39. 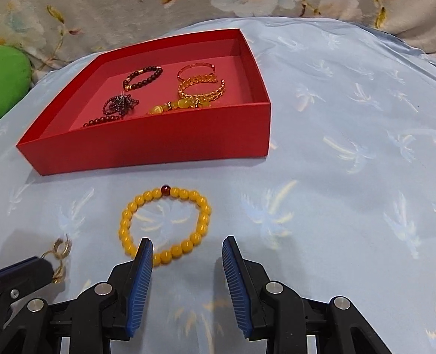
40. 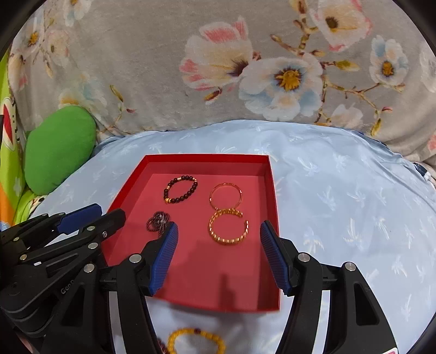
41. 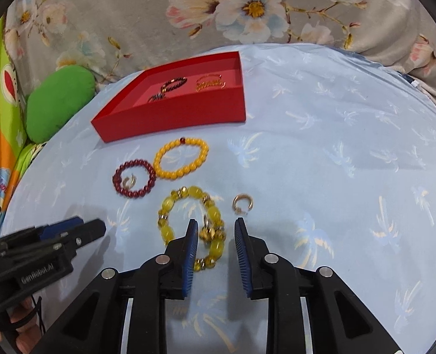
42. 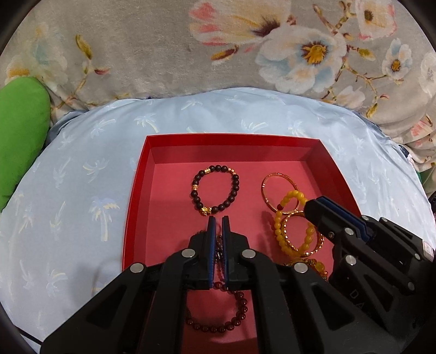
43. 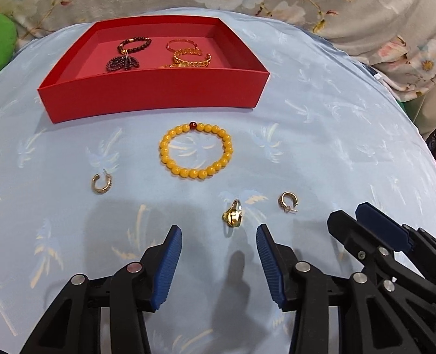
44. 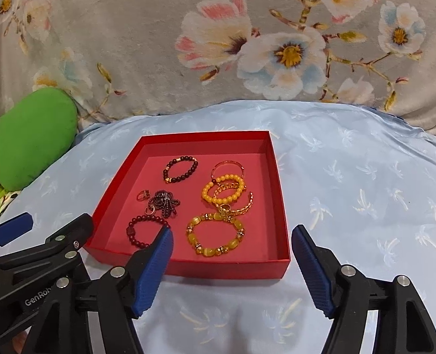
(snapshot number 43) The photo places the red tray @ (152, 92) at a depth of 17.3 cm.
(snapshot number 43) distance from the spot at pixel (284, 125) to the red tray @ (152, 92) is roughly 14.9 cm
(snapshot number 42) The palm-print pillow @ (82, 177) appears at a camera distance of 18.3 cm.
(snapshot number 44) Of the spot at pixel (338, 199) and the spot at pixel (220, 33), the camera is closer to the spot at pixel (338, 199).
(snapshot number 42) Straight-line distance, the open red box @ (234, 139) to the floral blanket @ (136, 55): 26.0 cm.
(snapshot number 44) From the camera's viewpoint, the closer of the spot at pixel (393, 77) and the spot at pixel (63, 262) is the spot at pixel (63, 262).
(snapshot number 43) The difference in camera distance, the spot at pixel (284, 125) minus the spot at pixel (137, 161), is 5.9 cm.
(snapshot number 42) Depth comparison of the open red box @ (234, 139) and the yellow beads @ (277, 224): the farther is the open red box.
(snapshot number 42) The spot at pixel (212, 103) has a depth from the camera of 28.7 cm.
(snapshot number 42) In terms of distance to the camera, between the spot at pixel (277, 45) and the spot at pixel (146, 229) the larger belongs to the spot at pixel (277, 45).
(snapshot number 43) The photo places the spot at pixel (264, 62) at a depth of 31.0 cm.
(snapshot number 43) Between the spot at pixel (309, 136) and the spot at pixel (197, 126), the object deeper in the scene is the spot at pixel (309, 136).
